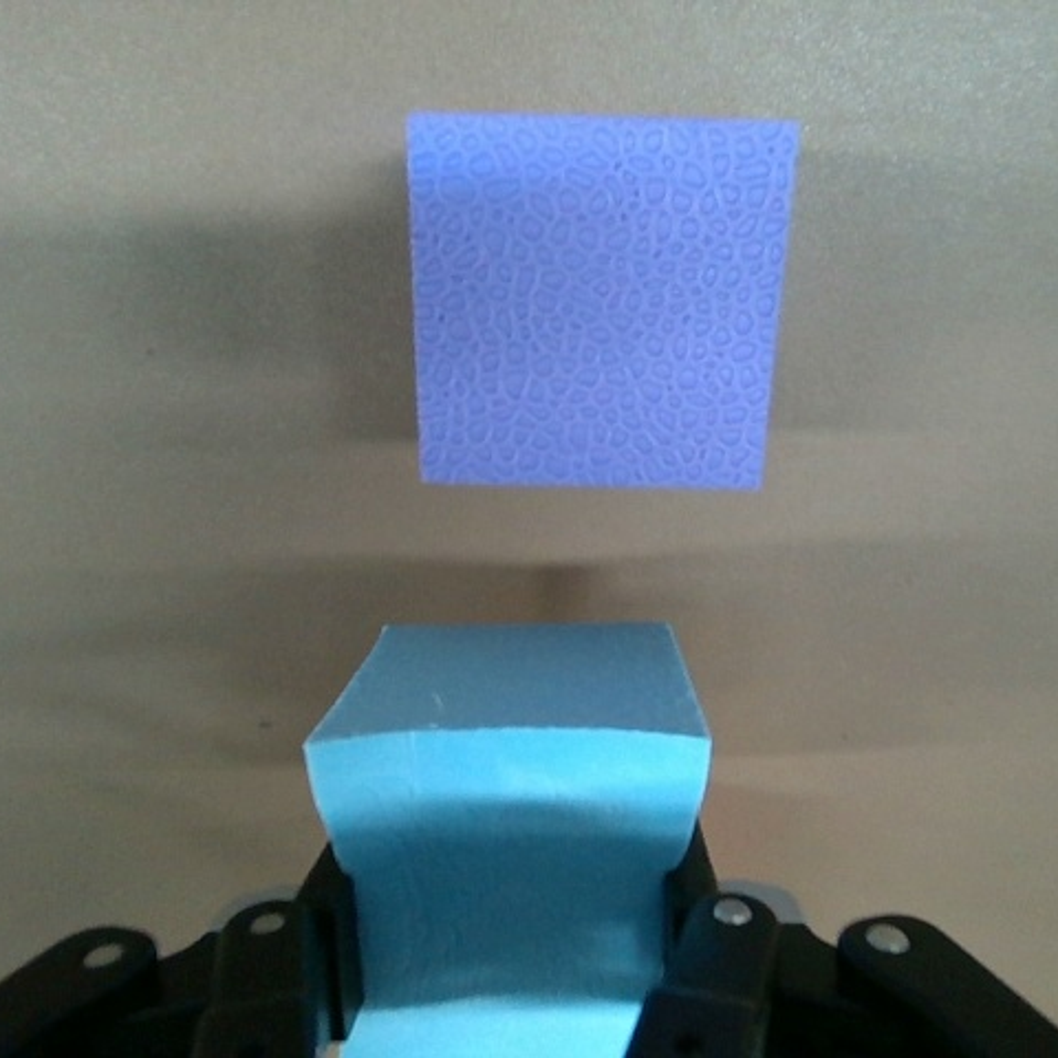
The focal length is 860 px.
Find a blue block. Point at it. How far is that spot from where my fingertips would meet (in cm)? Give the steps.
Where the fingertips would meet: at (522, 843), depth ~ 16.4 cm
Blue block: at (508, 776), depth ~ 12.3 cm
Forward = object depth - fingertip depth = 12.3 - 16.4 = -4.1 cm
Right of the fingertips ~ 0.1 cm
Down from the fingertips ~ -2.5 cm
Total distance = sqrt(forward**2 + right**2 + down**2) = sqrt((-4.1)**2 + 0.1**2 + (-2.5)**2) = 4.8 cm
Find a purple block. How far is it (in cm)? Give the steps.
Position in the image: (600, 254)
Edges: (596, 486), (603, 118)
Size in the image = sqrt((603 - 596)**2 + (486 - 118)**2) = 368 px
Actual size ~ 5.9 cm
Depth = focal length * actual size / size in the image = 860 * 5.9 / 368 = 13.8 cm
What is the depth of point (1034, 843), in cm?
25.8
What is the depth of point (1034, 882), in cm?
26.4
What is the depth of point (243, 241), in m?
0.193
